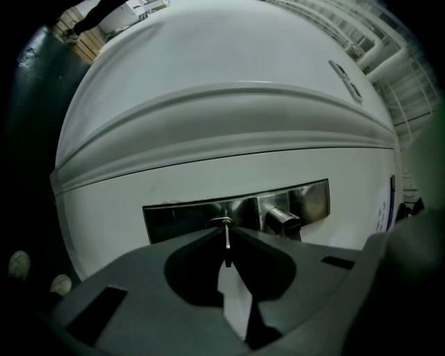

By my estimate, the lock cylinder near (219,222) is 13.4 cm from the camera.
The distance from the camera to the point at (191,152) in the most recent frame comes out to 14.7 cm.
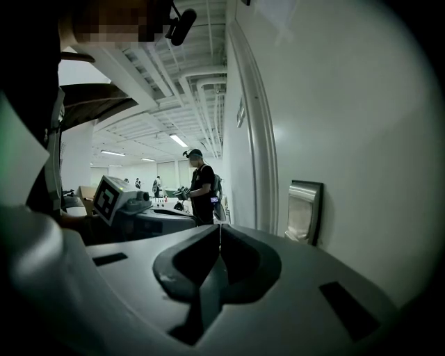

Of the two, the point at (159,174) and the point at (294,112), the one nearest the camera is the point at (294,112).
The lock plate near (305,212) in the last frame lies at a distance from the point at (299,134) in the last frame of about 12.7 cm.
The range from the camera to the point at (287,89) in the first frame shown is 12.8 cm.
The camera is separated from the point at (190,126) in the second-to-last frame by 13.8 cm.
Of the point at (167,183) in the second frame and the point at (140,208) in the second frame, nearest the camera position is the point at (140,208) in the second frame.
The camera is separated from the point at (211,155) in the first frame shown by 14.9 cm.
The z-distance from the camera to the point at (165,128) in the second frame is 246.4 cm.
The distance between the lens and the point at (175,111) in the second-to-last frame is 13.2 cm.
